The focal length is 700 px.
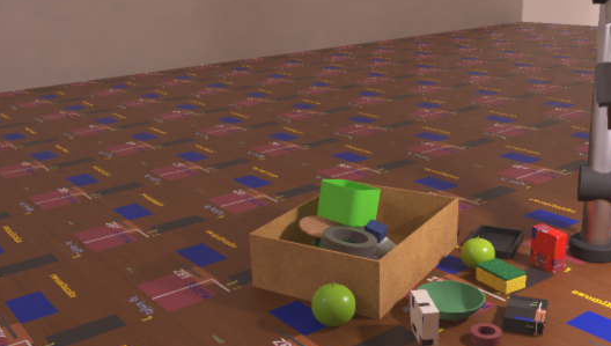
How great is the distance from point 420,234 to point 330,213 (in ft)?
0.719

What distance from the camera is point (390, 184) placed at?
2.108m

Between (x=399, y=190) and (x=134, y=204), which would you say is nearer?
(x=399, y=190)

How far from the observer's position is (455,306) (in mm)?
1363

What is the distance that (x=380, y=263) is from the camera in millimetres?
1299

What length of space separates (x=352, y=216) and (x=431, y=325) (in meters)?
0.375

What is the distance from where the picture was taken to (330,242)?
4.617ft

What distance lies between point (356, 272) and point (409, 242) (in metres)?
0.141

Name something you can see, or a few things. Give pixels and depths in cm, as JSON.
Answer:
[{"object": "bin", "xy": [348, 201], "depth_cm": 152.6}, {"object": "box", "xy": [547, 248], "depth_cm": 149.6}]

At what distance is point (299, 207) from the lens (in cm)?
159.6

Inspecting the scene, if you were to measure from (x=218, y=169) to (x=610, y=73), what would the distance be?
145.3cm

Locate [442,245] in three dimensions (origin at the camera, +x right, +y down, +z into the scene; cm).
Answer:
(30.6, 16.3, 156.9)

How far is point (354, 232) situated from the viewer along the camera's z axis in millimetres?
1480

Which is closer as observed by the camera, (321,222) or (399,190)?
(321,222)

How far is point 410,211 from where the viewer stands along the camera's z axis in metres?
1.688

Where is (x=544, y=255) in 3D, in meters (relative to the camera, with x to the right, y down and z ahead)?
(0.513, 0.177, 1.509)

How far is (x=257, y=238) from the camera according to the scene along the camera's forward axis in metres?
1.443
